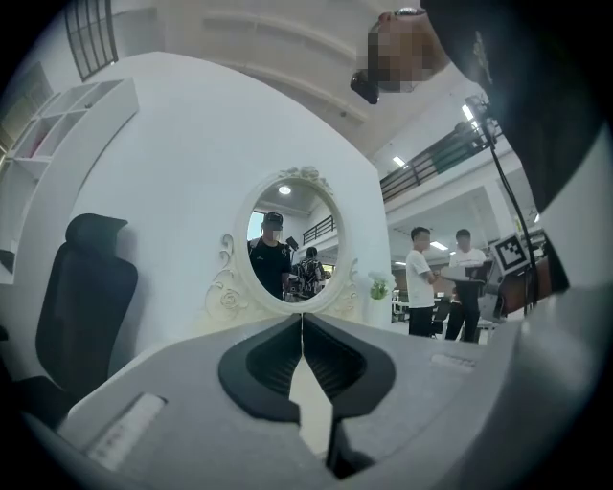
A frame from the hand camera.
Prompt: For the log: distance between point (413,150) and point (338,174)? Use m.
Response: 4.330m

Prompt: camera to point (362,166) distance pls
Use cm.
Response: 103.4cm

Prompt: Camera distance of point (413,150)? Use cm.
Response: 314.0cm

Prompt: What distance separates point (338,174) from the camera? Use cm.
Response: 84.1cm

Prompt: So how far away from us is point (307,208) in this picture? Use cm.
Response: 73.5cm

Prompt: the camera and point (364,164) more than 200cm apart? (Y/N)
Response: N

